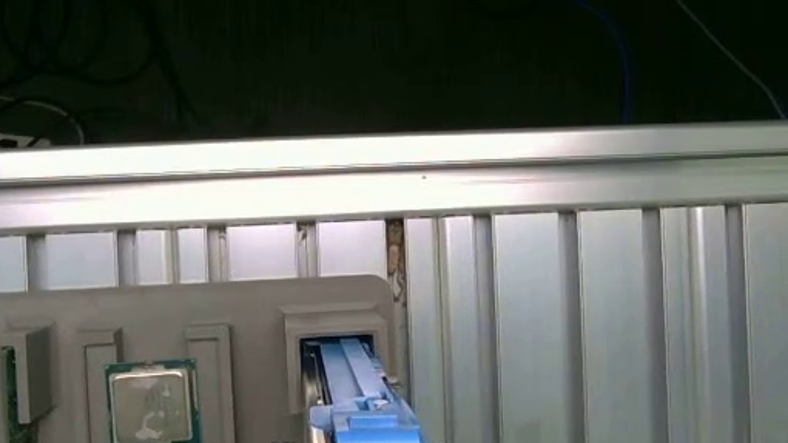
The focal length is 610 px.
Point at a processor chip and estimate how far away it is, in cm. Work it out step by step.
Pixel: (151, 395)
Opposite edges: (110, 409), (195, 403)
Size in the image = √((195 - 110)² + (409 - 403)²) = 85 px
Real size ≈ 3.5 cm
Depth = focal length · real size / size in the image = 610 · 3.5 / 85 = 25.1 cm
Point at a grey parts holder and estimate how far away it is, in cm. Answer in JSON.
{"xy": [233, 329], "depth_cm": 26.3}
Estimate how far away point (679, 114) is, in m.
1.142
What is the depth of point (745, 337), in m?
0.282
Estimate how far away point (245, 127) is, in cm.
110.0
